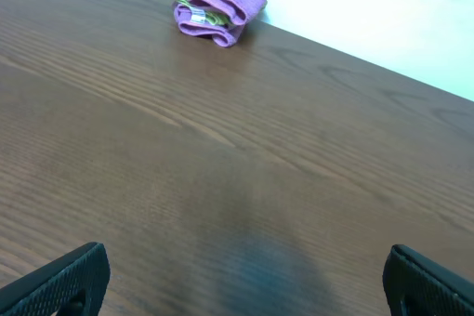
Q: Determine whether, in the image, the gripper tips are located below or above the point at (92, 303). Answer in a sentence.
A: In the image, the gripper tips are above the point at (92, 303).
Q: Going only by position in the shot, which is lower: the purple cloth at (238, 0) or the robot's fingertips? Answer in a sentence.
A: In the shot, the robot's fingertips appear lower than the purple cloth at (238, 0).
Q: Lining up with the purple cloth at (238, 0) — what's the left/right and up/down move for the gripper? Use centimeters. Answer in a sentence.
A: The planar move that aligns the end effector with the purple cloth at (238, 0) is 0.8cm to the left and 7.8cm up.
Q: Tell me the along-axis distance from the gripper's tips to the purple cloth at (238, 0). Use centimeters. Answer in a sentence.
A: The along-axis distance from the fingertips to the purple cloth at (238, 0) works out to 38.9cm.
